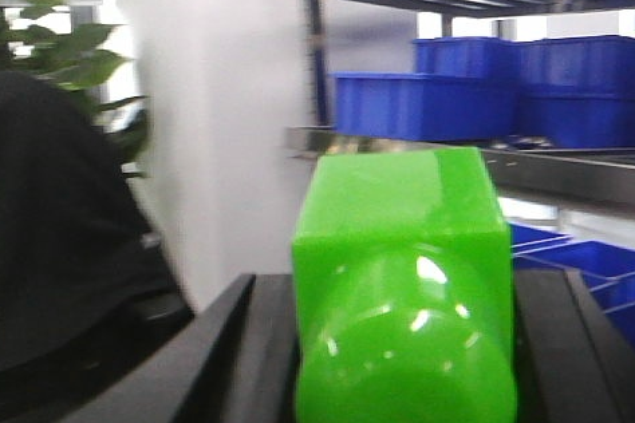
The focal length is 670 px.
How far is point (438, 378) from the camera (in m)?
0.08
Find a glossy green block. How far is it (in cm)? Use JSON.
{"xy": [401, 238], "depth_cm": 9.1}
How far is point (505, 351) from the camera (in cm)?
8.8
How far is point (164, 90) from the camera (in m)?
2.33
